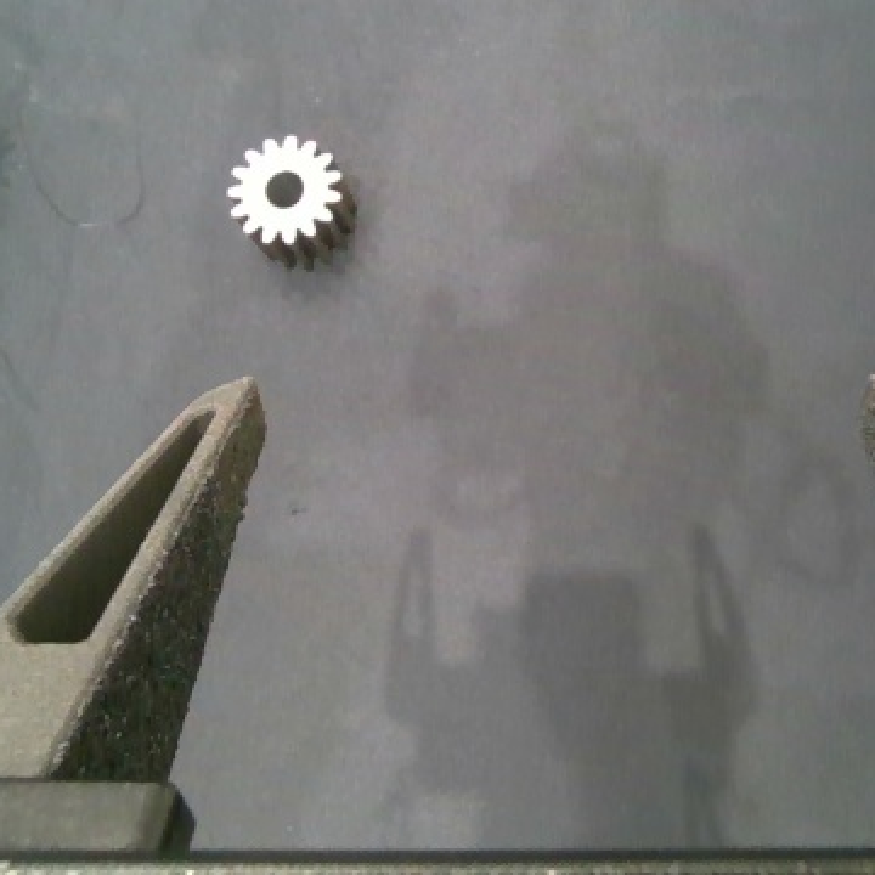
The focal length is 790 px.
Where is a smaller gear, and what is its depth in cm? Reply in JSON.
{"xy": [295, 207], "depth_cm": 28.6}
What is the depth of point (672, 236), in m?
0.30
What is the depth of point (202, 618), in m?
0.10
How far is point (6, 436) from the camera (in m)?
0.31
